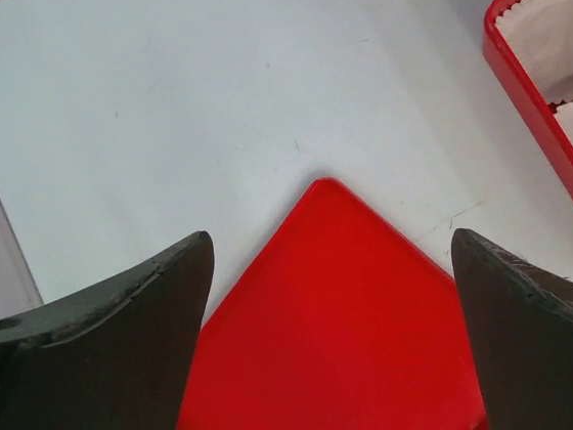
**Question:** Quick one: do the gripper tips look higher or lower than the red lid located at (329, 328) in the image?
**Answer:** Higher.

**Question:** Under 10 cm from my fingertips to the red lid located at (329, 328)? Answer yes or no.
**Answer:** No.

